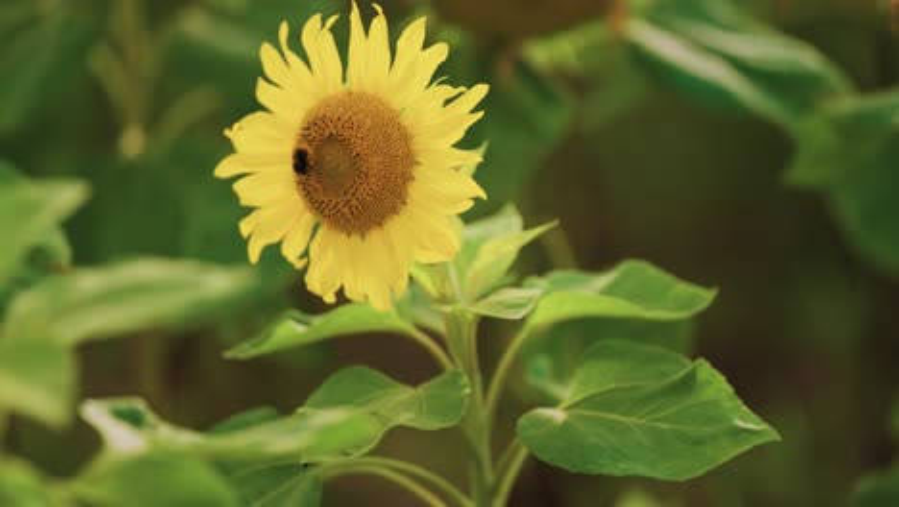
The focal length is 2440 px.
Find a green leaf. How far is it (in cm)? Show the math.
Position in the image: (242, 440)
Edge pixels: (85, 417), (377, 440)
Size in pixels = √((377 - 85)² + (440 - 417)²) = 293 px
True size ≈ 13.6 cm
Depth = focal length · true size / size in pixels = 2440 · 13.6 / 293 = 113.3 cm
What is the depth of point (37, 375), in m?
1.032
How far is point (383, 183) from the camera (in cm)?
124.9
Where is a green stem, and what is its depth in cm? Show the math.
Position in the image: (504, 371)
Edge pixels: (486, 411), (523, 329)
Size in pixels = √((523 - 486)² + (411 - 329)²) = 90 px
True size ≈ 5.3 cm
Depth = focal length · true size / size in pixels = 2440 · 5.3 / 90 = 143.7 cm
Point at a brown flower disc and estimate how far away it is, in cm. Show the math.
Position in the image: (354, 162)
Edge pixels: (350, 93), (358, 233)
Size in pixels = √((358 - 350)² + (233 - 93)²) = 140 px
True size ≈ 7.2 cm
Depth = focal length · true size / size in pixels = 2440 · 7.2 / 140 = 125.5 cm
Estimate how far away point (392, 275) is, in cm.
125.2
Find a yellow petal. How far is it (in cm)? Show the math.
Position in the image: (323, 52)
Edge pixels: (314, 16), (331, 91)
Size in pixels = √((331 - 314)² + (91 - 16)²) = 77 px
True size ≈ 3.9 cm
Depth = focal length · true size / size in pixels = 2440 · 3.9 / 77 = 123.6 cm
